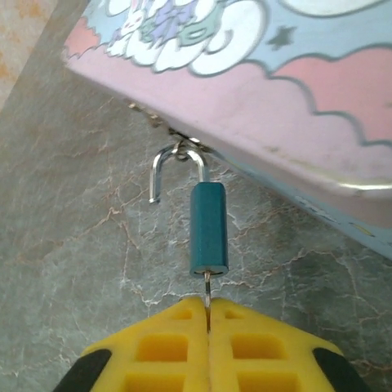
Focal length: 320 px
Operator: Which lies at the greater depth: the surface at (157, 307) or the surface at (153, 318)?
Robot: surface at (157, 307)
Operator: What depth does the camera see the tin @ (338, 106) at in cm?
Robot: 4.7
Operator: checking depth order, the surface at (44, 366) or the surface at (349, 281) nearer the camera?
Robot: surface at (349, 281)
Operator: Farther one, the surface at (9, 257) or the padlock @ (209, 229)?
Robot: surface at (9, 257)
Operator: For this image, determine the depth of the surface at (211, 80). Give it in cm.
Robot: 7.1
Operator: If I'm looking through this camera, how far away is the surface at (180, 171) in cm?
Robot: 18.3
